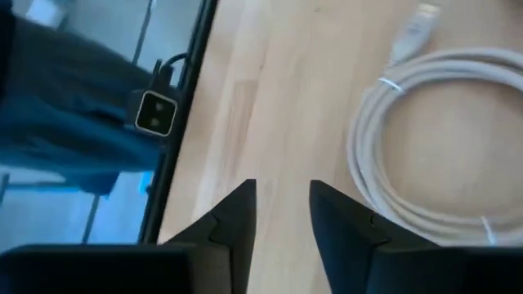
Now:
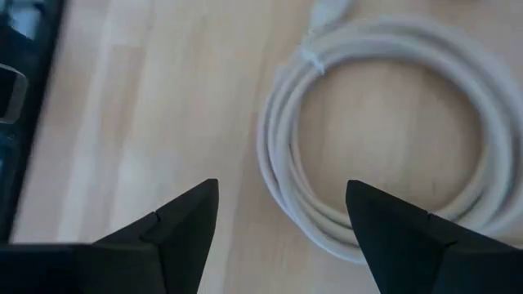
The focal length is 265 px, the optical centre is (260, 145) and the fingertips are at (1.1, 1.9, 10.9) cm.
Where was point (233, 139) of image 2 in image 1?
[327, 148]
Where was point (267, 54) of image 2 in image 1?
[355, 81]
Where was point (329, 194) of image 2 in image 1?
[411, 194]
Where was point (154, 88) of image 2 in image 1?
[265, 112]
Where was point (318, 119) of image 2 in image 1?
[399, 132]
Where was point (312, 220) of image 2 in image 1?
[398, 214]
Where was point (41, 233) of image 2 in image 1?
[180, 218]
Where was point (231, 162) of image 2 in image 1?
[325, 166]
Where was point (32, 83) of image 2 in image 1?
[179, 110]
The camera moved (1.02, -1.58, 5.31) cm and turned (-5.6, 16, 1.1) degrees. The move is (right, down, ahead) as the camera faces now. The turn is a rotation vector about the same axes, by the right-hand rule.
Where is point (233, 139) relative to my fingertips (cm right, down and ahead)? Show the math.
In image 1: (327, 148)
Lens distortion: small
With the camera's turn undone = (327, 148) rotated by (5.6, -16, -1.1) degrees = (251, 122)
Shift in x = 251 − 233 = 18 px
Pixels from centre = 251 − 260 = -9 px
Depth = (focal length × move right − pixels from centre × move ahead) / shift = (265 × 1.02 − (-9) × 5.31) / 18 = (270.3 − (-47.79)) / 18 = 318.09 / 18 = 17.7 cm
Right of the camera = (x − centre x) × depth / focal length = (233 − 260) × 17.7 / 265 = -1.8 cm
Down from the camera = (y − centre y) × depth / focal length = (139 − 145) × 17.7 / 265 = -0.4 cm
From the fingertips = (right, down, depth) − fingertips = (-1.8, -0.4, 17.7) − (1.1, 1.9, 10.9) = (-2.9, -2.3, 6.8) cm
Would the fingertips close on that exact spot? no
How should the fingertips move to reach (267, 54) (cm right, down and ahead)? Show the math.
In image 1: (355, 81)
Lens distortion: small
With the camera's turn undone = (355, 81) rotated by (5.6, -16, -1.1) degrees = (277, 56)
Shift in x = 277 − 267 = 10 px
Pixels from centre = 277 − 260 = 17 px
Depth = (focal length × move right − pixels from centre × move ahead) / shift = (265 × 1.02 − 17 × 5.31) / 10 = (270.3 − 90.27) / 10 = 180.03 / 10 = 18.0 cm
Right of the camera = (x − centre x) × depth / focal length = (267 − 260) × 18.0 / 265 = 0.5 cm
Down from the camera = (y − centre y) × depth / focal length = (54 − 145) × 18.0 / 265 = -6.2 cm
From the fingertips = (right, down, depth) − fingertips = (0.5, -6.2, 18.0) − (1.1, 1.9, 10.9) = (-0.6, -8.1, 7.1) cm
Would the fingertips close on that exact spot? no
